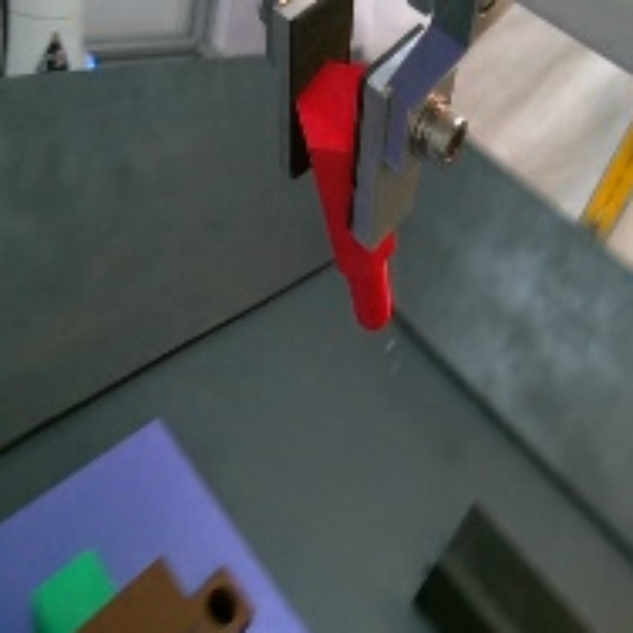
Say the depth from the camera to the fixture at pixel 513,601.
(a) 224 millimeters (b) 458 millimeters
(b)
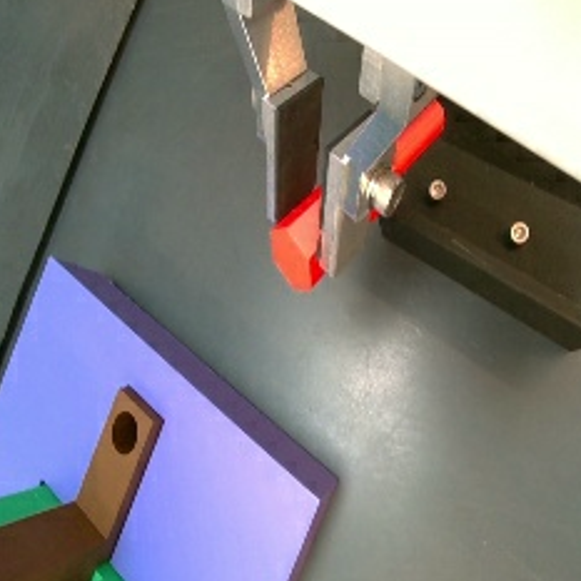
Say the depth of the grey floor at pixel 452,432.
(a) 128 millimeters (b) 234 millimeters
(b)
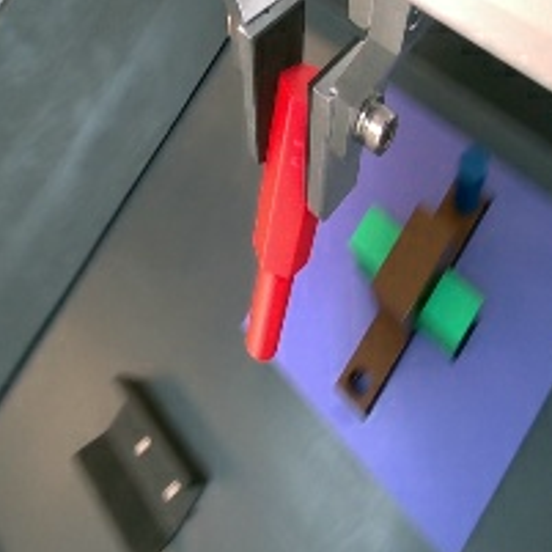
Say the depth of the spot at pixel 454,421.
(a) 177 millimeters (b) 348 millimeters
(b)
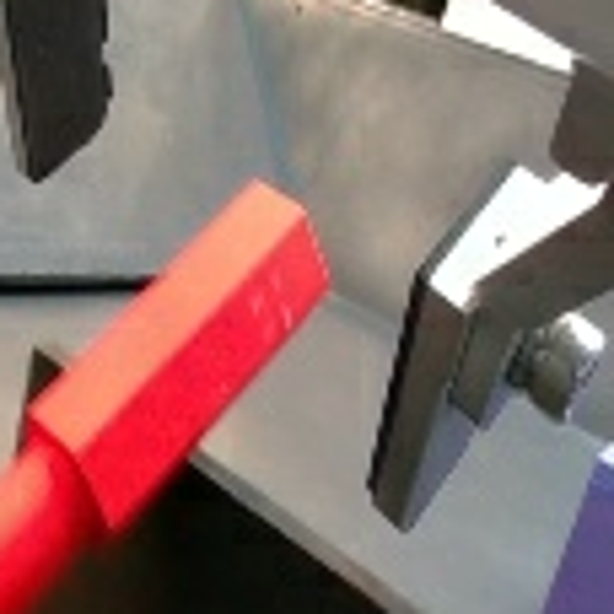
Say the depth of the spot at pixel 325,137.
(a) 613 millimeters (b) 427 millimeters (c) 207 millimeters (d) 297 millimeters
(a)
